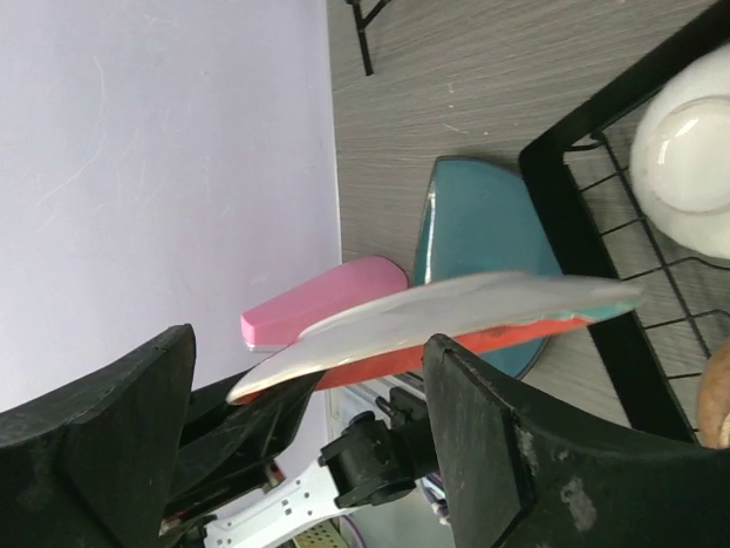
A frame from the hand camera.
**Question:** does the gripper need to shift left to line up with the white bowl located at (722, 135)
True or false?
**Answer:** False.

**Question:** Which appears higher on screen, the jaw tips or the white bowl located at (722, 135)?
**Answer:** The white bowl located at (722, 135).

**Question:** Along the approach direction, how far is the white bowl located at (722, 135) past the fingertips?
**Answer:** 11.8 cm.

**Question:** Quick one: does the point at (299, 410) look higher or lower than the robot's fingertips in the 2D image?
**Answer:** Lower.

